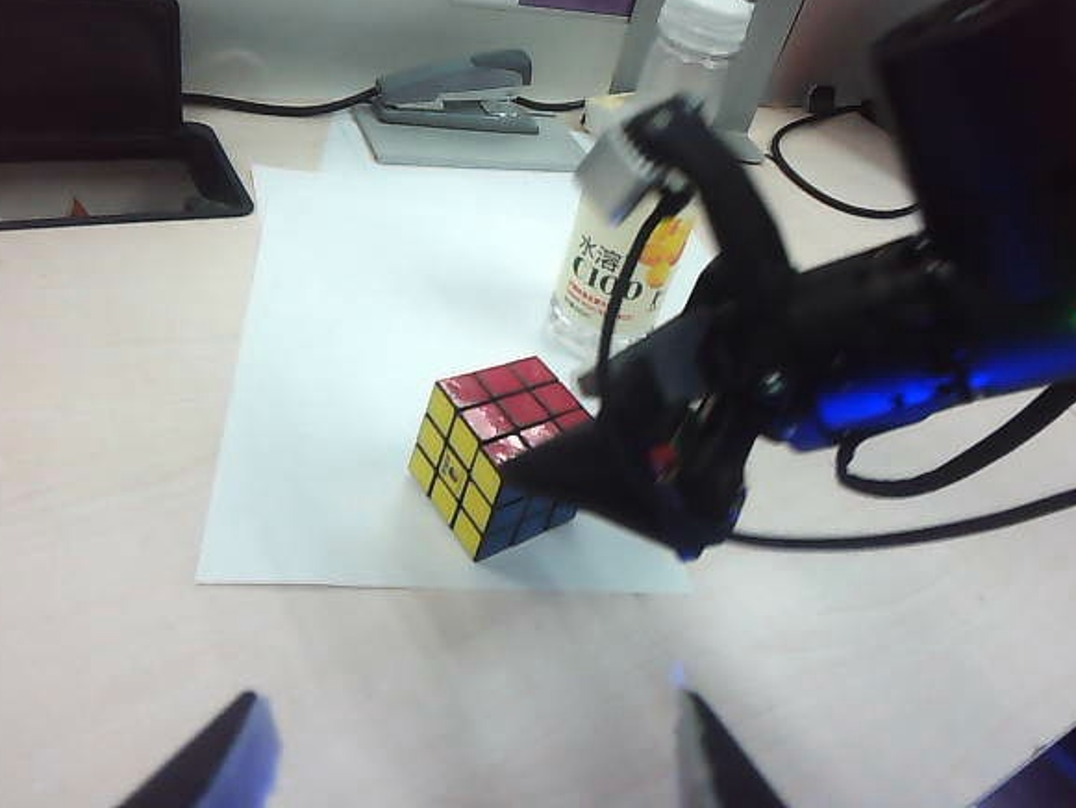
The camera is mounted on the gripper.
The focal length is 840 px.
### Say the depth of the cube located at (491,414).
13.9 in.

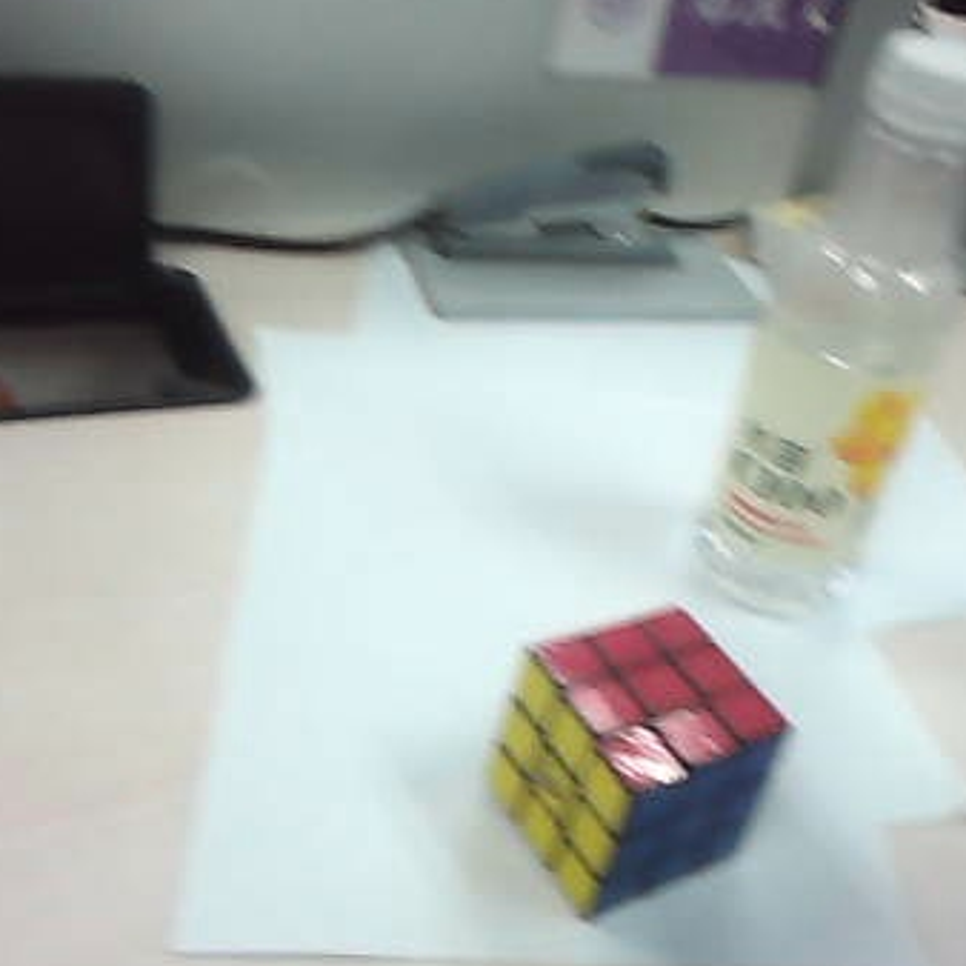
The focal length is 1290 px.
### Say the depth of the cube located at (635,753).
13.5 in.

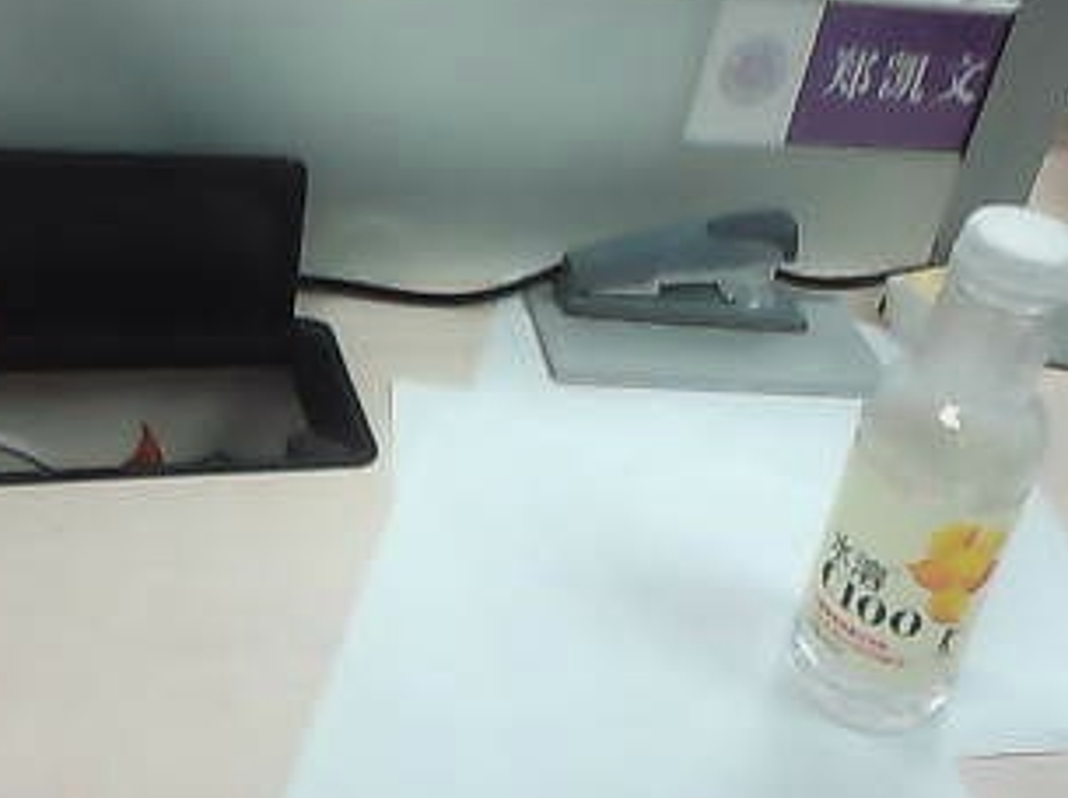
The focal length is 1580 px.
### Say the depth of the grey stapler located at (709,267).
32.3 in.

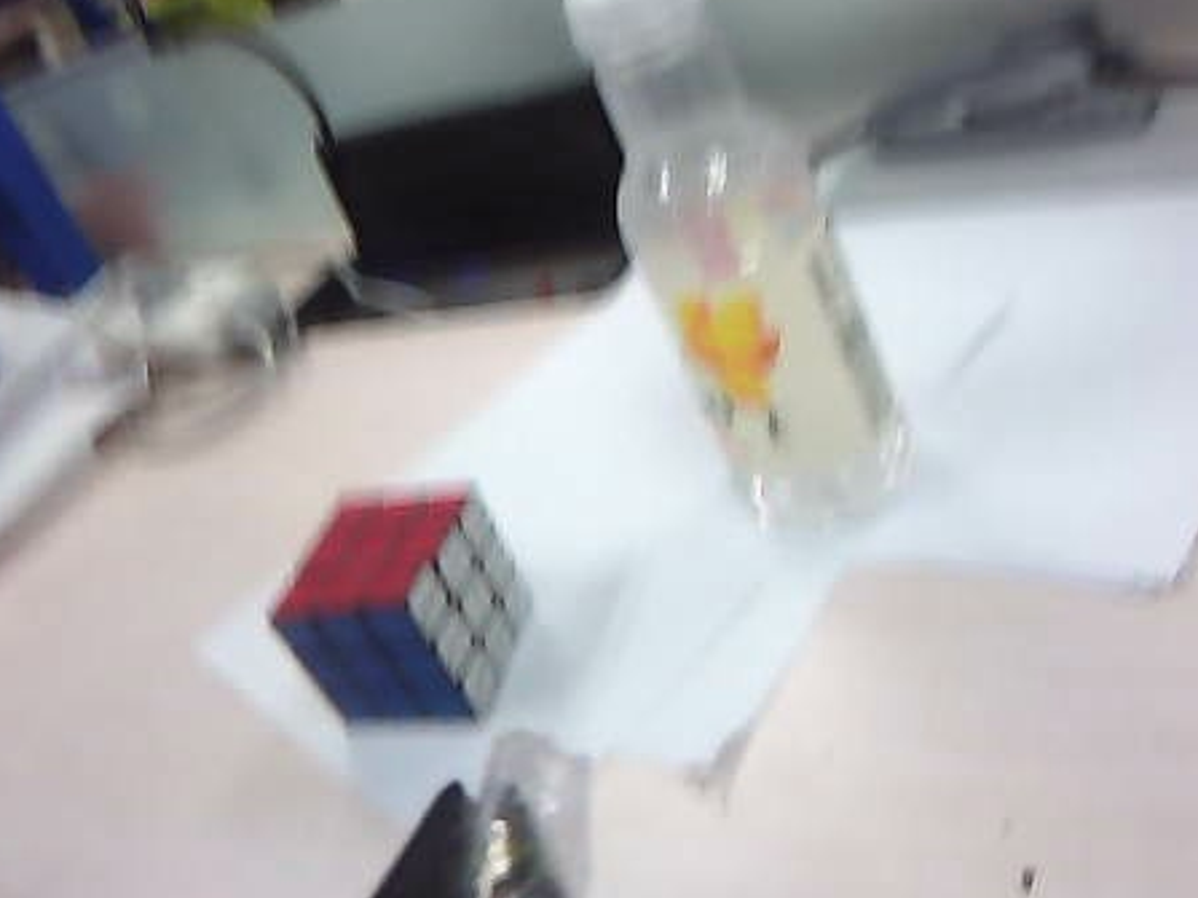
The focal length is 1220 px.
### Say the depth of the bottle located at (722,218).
14.5 in.

